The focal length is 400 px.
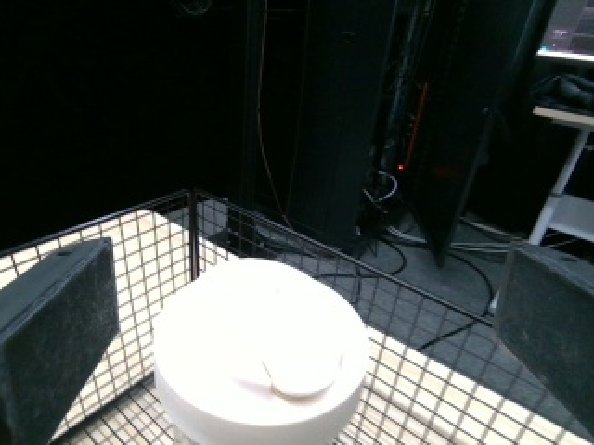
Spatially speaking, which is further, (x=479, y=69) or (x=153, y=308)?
(x=479, y=69)

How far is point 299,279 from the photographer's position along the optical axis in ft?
0.583

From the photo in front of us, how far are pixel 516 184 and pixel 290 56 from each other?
103.9 centimetres

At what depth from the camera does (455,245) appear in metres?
1.961

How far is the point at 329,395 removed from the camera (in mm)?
137

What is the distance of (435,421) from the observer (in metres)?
0.337

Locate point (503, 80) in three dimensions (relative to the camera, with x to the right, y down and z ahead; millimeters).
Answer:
(632, -436, 1286)

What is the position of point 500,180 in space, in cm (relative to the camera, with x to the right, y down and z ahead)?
(82.6, -17.1, 171.5)

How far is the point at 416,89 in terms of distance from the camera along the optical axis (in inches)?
72.84

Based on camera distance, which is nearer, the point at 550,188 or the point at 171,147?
the point at 171,147

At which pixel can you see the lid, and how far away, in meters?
[260,362], 0.137 meters

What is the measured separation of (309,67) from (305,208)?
22.53 inches

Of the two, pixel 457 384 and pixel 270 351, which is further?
pixel 457 384

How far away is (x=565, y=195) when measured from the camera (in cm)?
163.3

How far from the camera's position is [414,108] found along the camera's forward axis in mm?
1886

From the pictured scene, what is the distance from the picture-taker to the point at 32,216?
3.440ft

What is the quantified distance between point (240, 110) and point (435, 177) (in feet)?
2.835

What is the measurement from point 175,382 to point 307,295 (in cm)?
6.1
